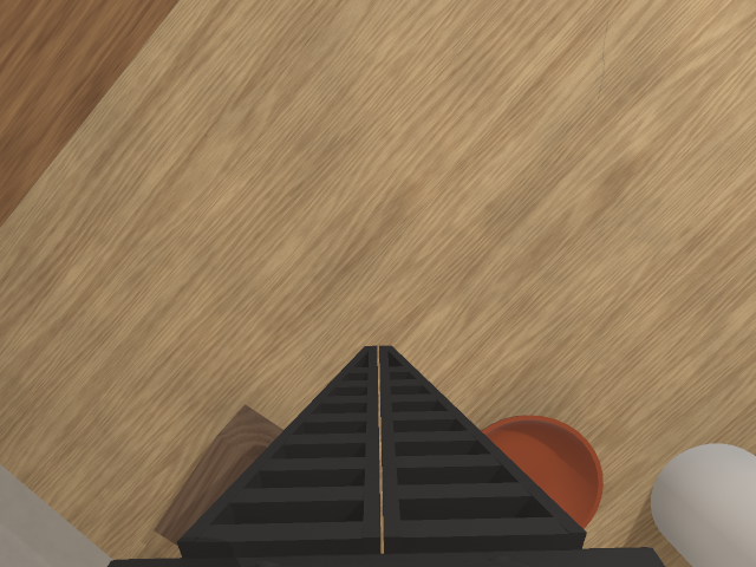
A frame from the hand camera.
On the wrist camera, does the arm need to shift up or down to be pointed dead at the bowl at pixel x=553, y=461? Down from the camera's view.
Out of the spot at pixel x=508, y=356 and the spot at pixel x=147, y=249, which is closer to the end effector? My pick is the spot at pixel x=508, y=356.
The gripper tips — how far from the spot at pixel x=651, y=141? Around 22.5 cm to the spot at pixel x=651, y=141.
